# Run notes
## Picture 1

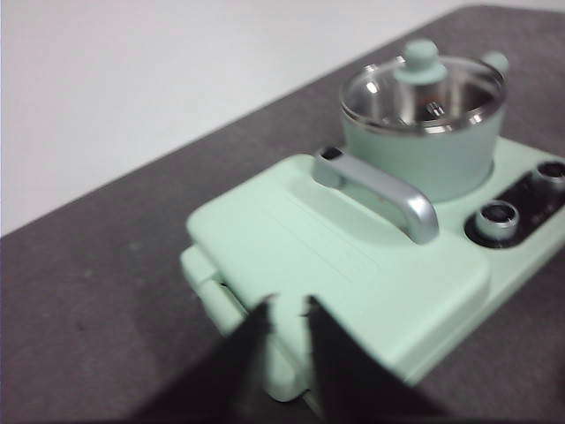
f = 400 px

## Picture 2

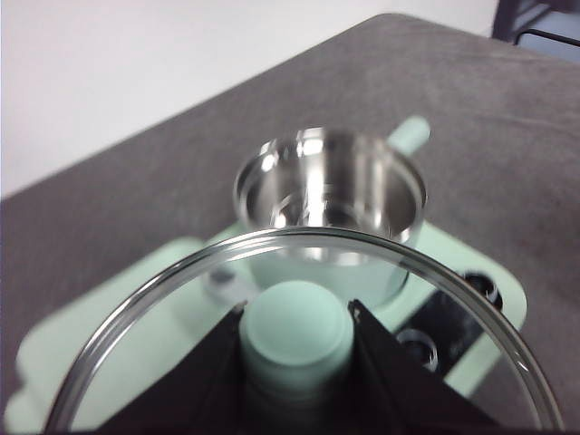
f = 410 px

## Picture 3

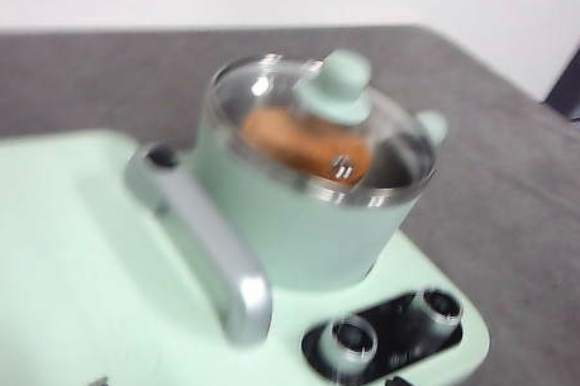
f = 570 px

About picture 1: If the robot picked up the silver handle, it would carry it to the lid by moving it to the right in the frame.
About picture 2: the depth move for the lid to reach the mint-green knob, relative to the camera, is closer
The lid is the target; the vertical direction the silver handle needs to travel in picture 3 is up.
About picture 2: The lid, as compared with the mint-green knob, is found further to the right in the image.
